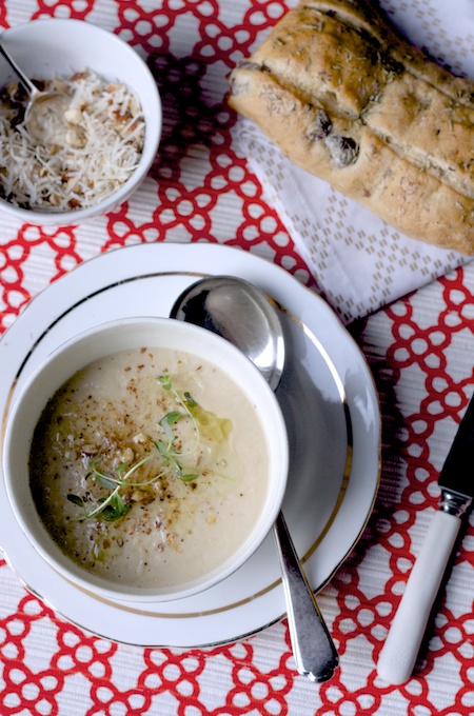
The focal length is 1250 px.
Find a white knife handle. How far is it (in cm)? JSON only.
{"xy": [417, 601], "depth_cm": 56.9}
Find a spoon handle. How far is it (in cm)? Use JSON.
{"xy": [303, 613], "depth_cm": 54.8}
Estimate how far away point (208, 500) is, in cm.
52.2
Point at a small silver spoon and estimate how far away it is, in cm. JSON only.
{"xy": [268, 355], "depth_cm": 55.6}
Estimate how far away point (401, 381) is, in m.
0.591
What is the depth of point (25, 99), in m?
0.587
